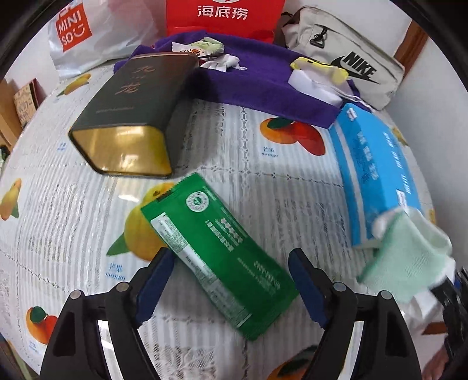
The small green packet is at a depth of 115 millimetres.
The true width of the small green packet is 48 millimetres.
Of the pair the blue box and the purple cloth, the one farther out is the purple cloth.
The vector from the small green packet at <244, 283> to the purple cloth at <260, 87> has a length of 190 millimetres.
